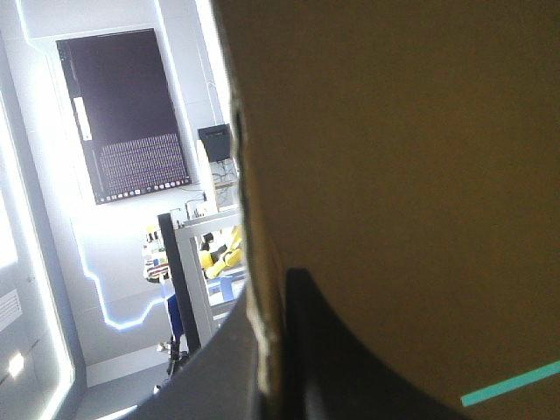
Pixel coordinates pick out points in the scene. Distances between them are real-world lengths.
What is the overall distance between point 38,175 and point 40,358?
196.4 cm

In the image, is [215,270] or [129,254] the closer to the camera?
[215,270]

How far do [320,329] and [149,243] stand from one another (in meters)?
2.788

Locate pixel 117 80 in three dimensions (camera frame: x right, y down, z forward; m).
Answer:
(-1.861, -1.262, 5.107)

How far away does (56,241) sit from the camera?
4.981 meters

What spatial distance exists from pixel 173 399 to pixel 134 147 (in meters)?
5.376

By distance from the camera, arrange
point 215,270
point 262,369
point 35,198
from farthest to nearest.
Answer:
point 35,198 > point 215,270 > point 262,369

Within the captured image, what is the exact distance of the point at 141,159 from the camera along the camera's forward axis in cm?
516.5

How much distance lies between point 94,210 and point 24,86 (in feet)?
5.202

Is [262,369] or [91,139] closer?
[262,369]

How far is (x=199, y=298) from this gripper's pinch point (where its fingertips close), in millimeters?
1692

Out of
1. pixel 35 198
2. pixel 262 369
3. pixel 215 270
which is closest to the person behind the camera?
pixel 262 369

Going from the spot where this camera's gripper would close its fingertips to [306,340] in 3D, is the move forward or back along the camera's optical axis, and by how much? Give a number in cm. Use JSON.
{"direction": "back", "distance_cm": 3.9}

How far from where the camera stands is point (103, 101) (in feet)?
16.650

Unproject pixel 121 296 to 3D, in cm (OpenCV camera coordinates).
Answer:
(-182.6, 127.0, 512.2)

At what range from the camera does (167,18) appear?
5.134m

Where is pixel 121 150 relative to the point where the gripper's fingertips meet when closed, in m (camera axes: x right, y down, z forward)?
(-1.830, -0.473, 4.997)

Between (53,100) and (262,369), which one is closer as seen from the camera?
(262,369)

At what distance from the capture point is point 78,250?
197.78 inches

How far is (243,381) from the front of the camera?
6.8 centimetres

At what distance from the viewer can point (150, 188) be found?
16.995 feet

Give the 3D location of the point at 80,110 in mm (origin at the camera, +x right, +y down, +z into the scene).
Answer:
(-2253, -897, 5028)

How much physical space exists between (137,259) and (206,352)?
5.401 metres

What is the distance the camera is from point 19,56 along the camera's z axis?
16.072 feet

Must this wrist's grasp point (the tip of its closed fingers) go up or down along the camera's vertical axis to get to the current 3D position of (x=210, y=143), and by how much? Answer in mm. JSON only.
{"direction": "up", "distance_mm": 432}

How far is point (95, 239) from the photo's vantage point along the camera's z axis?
16.614ft

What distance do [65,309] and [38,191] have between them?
1.355 metres
